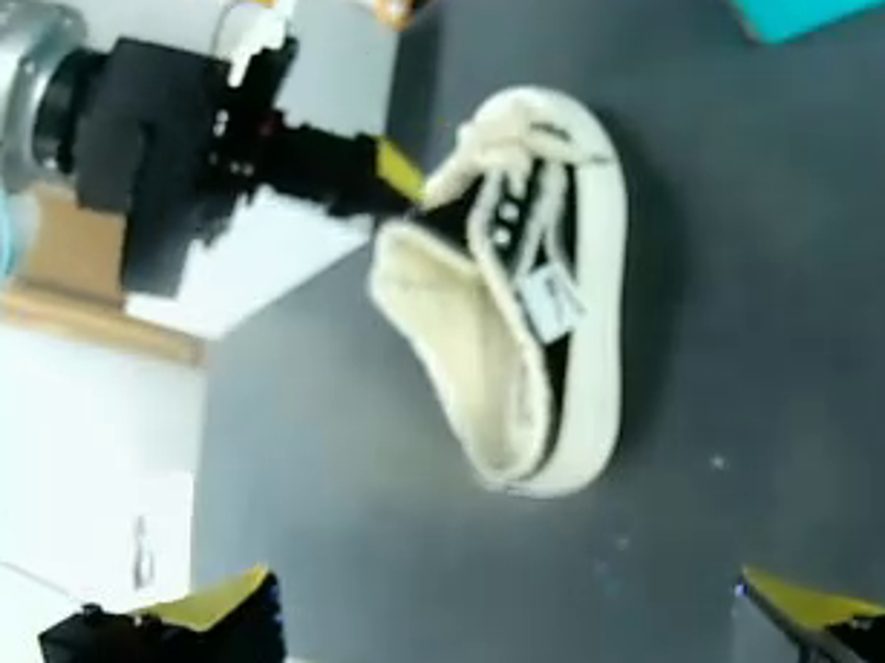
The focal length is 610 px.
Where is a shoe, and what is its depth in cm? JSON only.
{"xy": [497, 278], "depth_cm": 28.7}
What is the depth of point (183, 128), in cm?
20.8
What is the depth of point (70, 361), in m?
1.272
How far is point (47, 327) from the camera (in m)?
1.192
